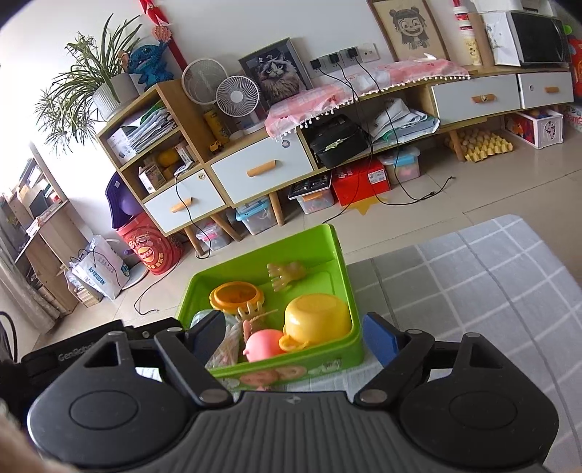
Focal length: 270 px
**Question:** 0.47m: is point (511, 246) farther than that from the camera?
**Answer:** No

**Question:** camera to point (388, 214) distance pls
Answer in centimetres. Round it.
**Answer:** 95cm.

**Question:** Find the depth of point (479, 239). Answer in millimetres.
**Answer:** It's roughly 323mm from the lens.

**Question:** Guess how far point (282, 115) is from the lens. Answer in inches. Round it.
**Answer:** 36in, roughly.

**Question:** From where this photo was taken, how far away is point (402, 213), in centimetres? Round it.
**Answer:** Close to 93cm.

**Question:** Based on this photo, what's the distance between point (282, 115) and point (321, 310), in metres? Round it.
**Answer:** That's roughly 0.86m.

